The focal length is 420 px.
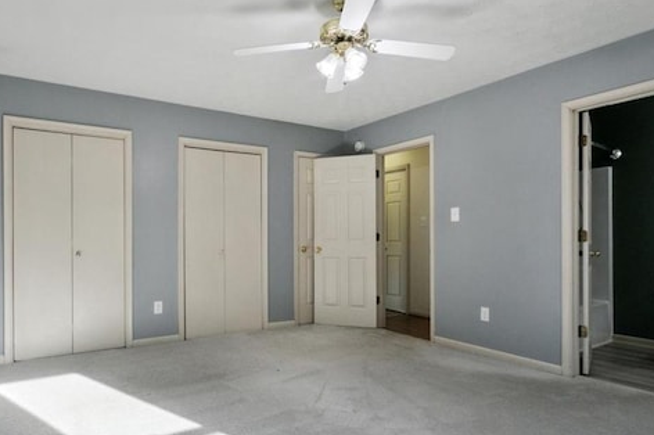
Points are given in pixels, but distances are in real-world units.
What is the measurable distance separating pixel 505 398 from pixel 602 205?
8.60 ft

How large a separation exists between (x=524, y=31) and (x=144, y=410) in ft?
11.0

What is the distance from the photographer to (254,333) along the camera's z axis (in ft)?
14.5

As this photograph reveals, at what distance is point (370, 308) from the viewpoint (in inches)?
189

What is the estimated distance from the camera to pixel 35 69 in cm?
331

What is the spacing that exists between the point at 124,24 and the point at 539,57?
2.93m

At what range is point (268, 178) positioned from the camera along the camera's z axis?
4.79 m

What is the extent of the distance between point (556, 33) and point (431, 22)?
87 cm

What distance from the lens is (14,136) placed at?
3.40 m

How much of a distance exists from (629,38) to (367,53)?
171 centimetres

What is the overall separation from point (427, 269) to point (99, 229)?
404 centimetres

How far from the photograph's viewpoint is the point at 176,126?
423 centimetres

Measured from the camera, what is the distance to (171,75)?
11.5 feet

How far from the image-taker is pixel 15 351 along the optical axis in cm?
328

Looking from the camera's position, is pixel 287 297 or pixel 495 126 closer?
pixel 495 126

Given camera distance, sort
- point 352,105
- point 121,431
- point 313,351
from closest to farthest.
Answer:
point 121,431 → point 313,351 → point 352,105

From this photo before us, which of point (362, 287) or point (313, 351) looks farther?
point (362, 287)

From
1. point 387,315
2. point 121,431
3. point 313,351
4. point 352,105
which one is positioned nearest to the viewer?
point 121,431

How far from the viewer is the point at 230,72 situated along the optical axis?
348 cm

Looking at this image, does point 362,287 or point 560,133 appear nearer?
point 560,133

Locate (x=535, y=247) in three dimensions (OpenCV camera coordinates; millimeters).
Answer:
(1646, 248, 3509)

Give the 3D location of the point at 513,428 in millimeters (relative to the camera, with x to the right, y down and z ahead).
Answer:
(982, 1126, 2265)

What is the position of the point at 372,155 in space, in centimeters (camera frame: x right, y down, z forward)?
(49, -68, 491)
